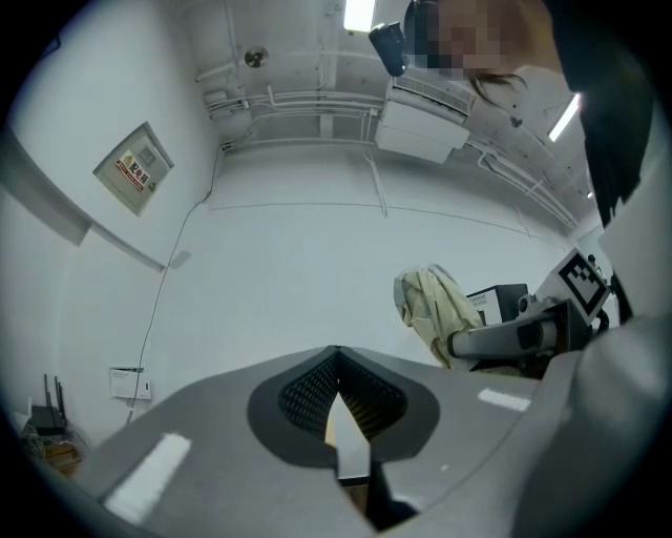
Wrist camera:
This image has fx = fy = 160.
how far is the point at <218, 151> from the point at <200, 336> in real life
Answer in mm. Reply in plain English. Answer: The 3D distance between the point at <200, 336> and the point at <218, 151> comes to 1917 mm.
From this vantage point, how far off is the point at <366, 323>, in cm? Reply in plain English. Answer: The range from the camera to the point at <366, 323> is 93.6 cm.
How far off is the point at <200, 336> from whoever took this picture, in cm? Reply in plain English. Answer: From where the picture was taken, the point at <200, 336> is about 83.5 cm away.
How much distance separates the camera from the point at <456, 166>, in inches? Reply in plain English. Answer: The camera is separated from the point at <456, 166> by 71.0 in.
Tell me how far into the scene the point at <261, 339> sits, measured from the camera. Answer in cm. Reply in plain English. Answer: Along the camera's viewing axis, the point at <261, 339> is 86.8 cm out.
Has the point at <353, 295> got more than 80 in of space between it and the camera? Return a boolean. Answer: False
